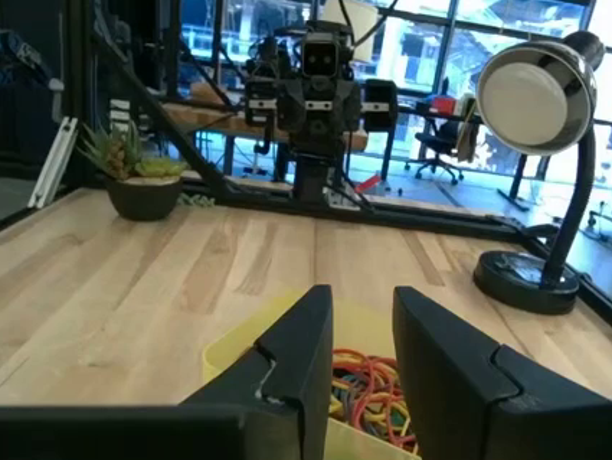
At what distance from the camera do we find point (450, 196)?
4151 millimetres

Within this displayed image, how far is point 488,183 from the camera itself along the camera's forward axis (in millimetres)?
4753

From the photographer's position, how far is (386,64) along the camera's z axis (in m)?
4.272

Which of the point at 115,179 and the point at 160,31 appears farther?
the point at 160,31

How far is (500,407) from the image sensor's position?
60mm

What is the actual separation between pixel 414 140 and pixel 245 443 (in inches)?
185.06

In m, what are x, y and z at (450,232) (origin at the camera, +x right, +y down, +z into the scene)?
(0.243, 0.005, 0.778)

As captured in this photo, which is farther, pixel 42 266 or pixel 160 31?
pixel 160 31

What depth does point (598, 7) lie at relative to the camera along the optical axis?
4026 millimetres

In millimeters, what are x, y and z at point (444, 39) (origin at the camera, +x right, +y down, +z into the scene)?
(1255, -1721, 4183)

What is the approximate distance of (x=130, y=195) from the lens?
0.624m

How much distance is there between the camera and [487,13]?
4.102 m

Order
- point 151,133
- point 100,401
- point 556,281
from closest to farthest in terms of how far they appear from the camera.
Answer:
point 100,401 < point 556,281 < point 151,133

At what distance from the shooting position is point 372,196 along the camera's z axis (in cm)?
86.6

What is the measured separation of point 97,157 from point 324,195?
13.45 inches

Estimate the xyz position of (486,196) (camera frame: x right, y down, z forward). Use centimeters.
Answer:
(171.4, -31.5, 437.7)

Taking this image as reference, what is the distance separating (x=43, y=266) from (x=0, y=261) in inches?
1.69

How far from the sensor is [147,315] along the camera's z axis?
1.432ft

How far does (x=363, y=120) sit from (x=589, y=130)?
10.22 inches

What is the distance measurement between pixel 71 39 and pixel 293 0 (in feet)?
11.881

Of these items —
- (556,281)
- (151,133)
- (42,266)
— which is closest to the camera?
(42,266)

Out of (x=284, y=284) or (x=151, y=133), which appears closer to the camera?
(x=284, y=284)

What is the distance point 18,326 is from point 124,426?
0.430 m
